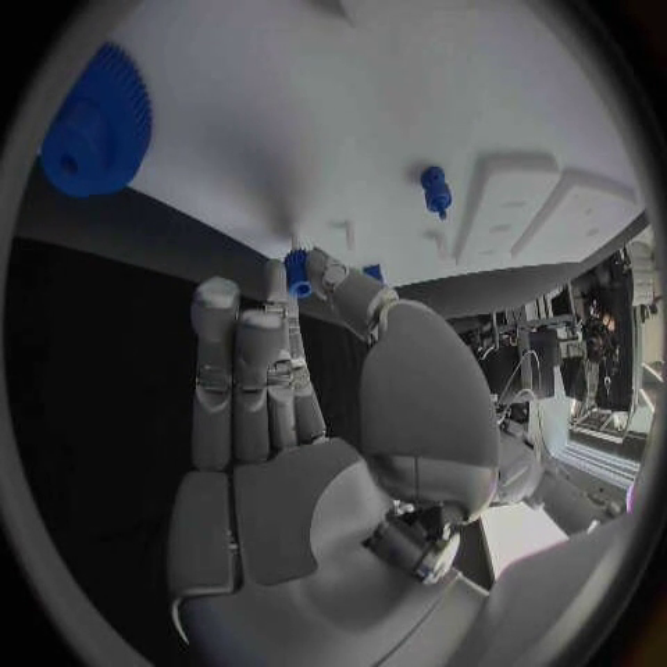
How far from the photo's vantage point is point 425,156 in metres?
0.068

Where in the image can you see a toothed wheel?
(99, 124)

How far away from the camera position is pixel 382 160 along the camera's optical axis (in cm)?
7.4

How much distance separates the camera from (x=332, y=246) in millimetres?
151

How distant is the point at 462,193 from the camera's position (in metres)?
0.085

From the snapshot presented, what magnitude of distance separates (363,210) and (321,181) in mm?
35

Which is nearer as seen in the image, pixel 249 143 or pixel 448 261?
pixel 249 143

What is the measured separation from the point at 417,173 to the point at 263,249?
0.395ft

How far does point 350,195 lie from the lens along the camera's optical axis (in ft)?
0.320

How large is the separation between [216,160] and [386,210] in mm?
102

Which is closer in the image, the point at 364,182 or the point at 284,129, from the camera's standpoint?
the point at 284,129

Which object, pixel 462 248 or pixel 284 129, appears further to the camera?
pixel 462 248

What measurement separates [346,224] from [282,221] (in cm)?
4.4

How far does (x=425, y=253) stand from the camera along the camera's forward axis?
0.161 metres

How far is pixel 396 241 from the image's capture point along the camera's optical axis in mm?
143

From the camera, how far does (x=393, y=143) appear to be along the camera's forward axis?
0.213ft

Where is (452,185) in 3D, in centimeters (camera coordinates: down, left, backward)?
(-6.8, -7.2, -8.1)

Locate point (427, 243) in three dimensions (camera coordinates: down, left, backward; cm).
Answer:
(-6.3, -8.8, -14.5)
